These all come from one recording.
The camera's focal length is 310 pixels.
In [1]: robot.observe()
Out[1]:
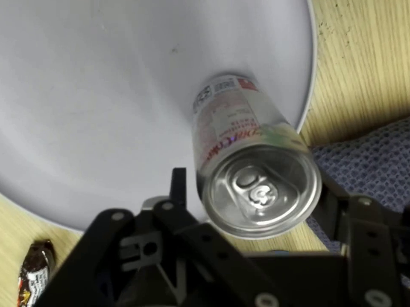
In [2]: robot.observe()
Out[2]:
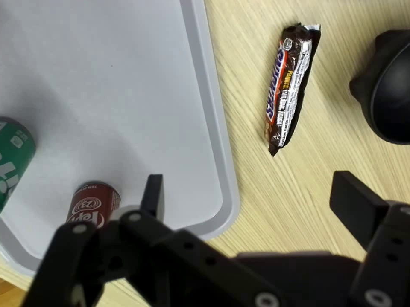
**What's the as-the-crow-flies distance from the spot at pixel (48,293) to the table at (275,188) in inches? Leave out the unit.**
14.5

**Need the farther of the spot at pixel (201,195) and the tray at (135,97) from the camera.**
spot at pixel (201,195)

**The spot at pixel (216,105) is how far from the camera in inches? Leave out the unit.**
12.7

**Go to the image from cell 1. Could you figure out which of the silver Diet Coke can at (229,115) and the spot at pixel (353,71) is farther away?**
spot at pixel (353,71)

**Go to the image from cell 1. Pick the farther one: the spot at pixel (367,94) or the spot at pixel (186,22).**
spot at pixel (367,94)

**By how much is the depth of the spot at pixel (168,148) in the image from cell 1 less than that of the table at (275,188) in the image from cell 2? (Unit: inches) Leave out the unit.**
6.9

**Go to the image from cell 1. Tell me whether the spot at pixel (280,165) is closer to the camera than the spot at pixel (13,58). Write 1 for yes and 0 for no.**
1

